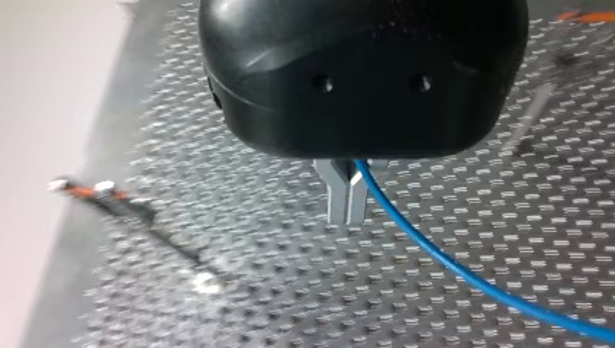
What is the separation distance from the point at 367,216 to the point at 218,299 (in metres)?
0.147

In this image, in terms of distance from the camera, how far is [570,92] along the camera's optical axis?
423mm

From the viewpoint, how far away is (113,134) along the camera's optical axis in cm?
44.8

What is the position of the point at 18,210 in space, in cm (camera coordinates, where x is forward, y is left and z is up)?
(42.3, 28.0, -2.6)

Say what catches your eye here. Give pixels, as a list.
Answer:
- blue cable [466,270]

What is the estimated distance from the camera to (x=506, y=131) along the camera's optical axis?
41.2cm

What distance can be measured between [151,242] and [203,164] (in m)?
0.087

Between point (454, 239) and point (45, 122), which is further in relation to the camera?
point (45, 122)

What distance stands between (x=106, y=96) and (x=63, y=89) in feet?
0.173

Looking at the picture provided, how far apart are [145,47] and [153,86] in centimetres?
5.6

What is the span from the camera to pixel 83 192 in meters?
0.247

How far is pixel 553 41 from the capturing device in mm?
449

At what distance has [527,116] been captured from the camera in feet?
1.181

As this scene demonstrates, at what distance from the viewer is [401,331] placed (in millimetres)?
351

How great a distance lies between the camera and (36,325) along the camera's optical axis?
37.9 centimetres

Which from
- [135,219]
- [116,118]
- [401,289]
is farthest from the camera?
[116,118]

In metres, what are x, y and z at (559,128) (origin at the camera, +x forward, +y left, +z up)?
(0.409, -0.229, 0.051)

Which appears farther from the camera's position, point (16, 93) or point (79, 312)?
point (16, 93)
